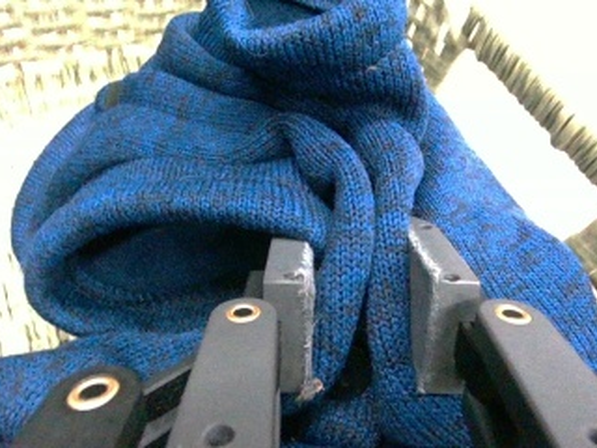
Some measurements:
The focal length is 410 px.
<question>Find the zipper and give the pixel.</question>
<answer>zipper not visible</answer>
